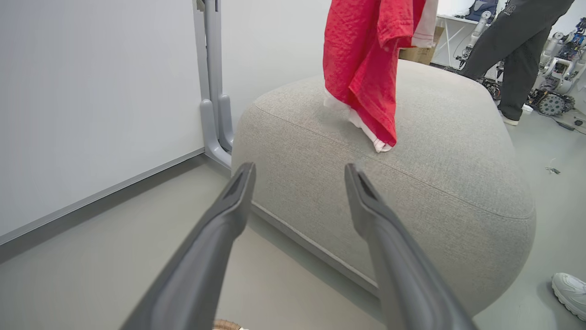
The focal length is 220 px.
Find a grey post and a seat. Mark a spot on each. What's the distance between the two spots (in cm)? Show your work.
Grey post: at (215, 91), depth ≈ 68.2 cm
Seat: at (435, 174), depth ≈ 32.3 cm
Offset in the image plane ≈ 50.0 cm
Depth offset = 68.2 - 32.3 = 35.9 cm
Straight-line distance = sqrt(offset in the image plane^2 + depth offset^2) = sqrt(50.0^2 + 35.9^2) = 61.6 cm
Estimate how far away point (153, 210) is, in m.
0.586
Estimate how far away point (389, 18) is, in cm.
24.3
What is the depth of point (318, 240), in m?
0.438
